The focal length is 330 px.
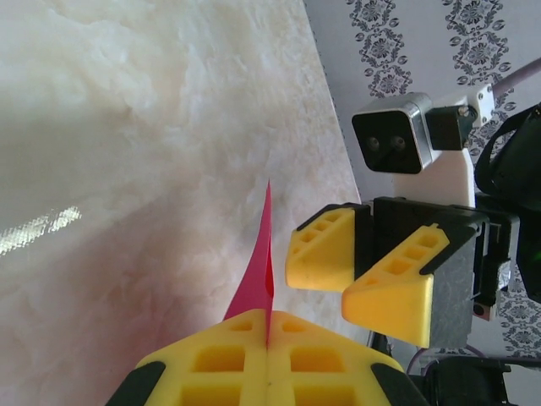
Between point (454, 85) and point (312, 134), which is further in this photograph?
point (454, 85)

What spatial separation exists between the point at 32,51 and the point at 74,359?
0.13 metres

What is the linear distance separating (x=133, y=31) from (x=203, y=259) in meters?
0.14

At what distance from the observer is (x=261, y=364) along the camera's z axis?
6.3cm

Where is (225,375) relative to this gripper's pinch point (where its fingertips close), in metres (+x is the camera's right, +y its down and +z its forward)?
(-0.008, -0.004, -0.035)

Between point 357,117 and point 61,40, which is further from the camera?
point 357,117

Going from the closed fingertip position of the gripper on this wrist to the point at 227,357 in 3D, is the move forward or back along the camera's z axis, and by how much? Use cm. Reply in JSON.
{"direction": "back", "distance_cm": 2.3}

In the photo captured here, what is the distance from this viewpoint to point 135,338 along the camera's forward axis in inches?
6.22

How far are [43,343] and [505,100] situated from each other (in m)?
0.62

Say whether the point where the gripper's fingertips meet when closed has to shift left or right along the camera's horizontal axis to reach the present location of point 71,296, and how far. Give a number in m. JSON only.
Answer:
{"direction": "left", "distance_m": 0.080}

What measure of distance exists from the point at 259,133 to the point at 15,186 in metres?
0.20

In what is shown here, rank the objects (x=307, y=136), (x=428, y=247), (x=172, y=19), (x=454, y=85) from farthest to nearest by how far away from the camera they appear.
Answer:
(x=454, y=85)
(x=307, y=136)
(x=172, y=19)
(x=428, y=247)

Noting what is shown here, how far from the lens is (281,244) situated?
295 mm

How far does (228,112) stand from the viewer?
0.26 m

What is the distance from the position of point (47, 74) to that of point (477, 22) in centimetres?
57.5

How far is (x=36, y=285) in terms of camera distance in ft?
0.41

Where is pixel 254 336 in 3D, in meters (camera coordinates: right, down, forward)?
(-0.002, 0.029, 0.075)

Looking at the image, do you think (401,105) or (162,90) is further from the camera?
(162,90)

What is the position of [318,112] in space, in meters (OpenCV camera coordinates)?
(0.070, -0.124, 0.438)

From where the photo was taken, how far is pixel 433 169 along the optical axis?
188 mm

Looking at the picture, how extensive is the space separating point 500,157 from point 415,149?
81 millimetres

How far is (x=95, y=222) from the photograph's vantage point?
5.91 inches

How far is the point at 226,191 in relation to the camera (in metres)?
0.24

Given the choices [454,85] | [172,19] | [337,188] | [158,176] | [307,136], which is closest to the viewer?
[158,176]

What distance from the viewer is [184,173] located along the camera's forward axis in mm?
205

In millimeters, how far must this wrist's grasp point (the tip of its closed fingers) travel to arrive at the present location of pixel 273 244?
190

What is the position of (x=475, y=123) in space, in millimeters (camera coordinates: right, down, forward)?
(109, -43, 171)
